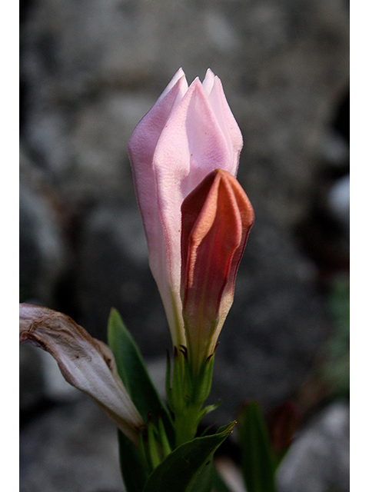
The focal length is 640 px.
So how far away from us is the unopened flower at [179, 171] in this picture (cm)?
Around 9.4 cm.

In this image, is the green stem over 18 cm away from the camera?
Nope.

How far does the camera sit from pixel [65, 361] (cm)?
Around 10.0 cm.

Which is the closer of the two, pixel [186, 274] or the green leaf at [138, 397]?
Pixel [186, 274].

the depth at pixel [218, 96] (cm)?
Around 9.7 cm.

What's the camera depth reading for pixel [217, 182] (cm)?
Around 8.9 cm.

